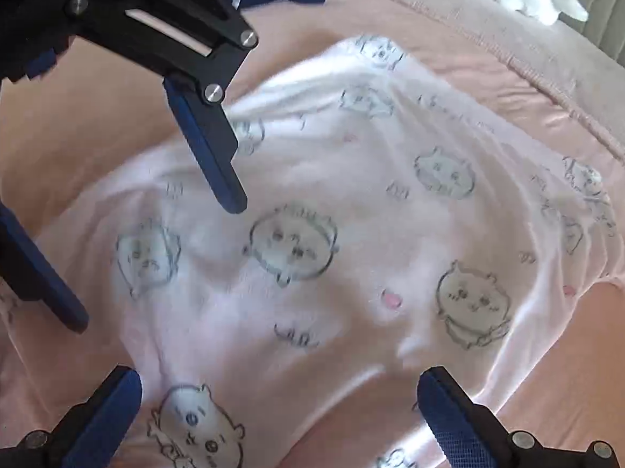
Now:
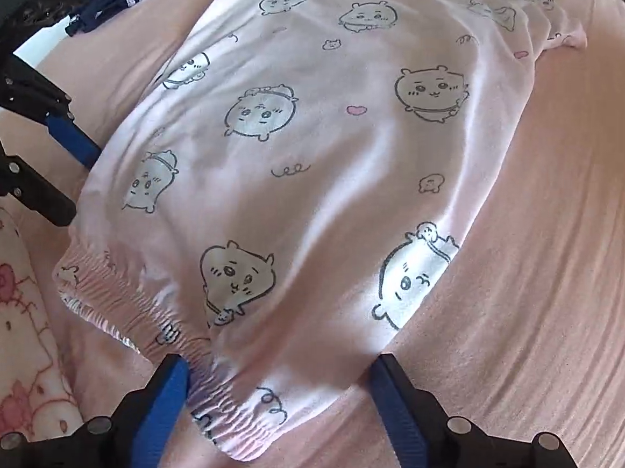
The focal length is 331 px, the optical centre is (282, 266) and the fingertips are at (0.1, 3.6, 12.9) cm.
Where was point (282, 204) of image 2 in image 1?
[274, 375]
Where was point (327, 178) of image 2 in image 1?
[333, 369]
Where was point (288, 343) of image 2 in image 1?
out of view
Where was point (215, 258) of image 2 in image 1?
[185, 399]
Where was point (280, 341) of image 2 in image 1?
out of view
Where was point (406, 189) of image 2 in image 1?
[401, 407]
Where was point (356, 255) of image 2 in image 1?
[327, 464]
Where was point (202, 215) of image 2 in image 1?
[188, 338]
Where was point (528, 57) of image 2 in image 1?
[574, 295]
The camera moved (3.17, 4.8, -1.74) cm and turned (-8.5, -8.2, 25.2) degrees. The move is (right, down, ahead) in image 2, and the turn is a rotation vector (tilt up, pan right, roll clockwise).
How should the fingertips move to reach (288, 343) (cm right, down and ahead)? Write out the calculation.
Same point in image 1: out of view, so can't triangulate
Depth by eye ≈ 11.9 cm
Right of the camera = (x - centre x) · depth / focal length = (288 - 282) · 11.9 / 331 = 0.2 cm
Down from the camera = (y - centre y) · depth / focal length = (343 - 266) · 11.9 / 331 = 2.8 cm
Offset = (right, down, depth) - fingertips = (0.2, 2.8, 11.9) - (0.1, 3.6, 12.9) = (0.1, -0.8, -1.0) cm
Between the fingers? maybe
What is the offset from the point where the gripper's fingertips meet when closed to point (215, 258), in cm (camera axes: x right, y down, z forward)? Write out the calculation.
Same point in image 1: (185, 399)
Lens distortion: too large to triangulate
Depth by eye ≈ 14.3 cm
Right of the camera = (x - centre x) · depth / focal length = (215 - 282) · 14.3 / 331 = -2.9 cm
Down from the camera = (y - centre y) · depth / focal length = (258 - 266) · 14.3 / 331 = -0.3 cm
Offset = (right, down, depth) - fingertips = (-2.9, -0.3, 14.3) - (0.1, 3.6, 12.9) = (-3.0, -3.9, 1.4) cm
Between the fingers? no
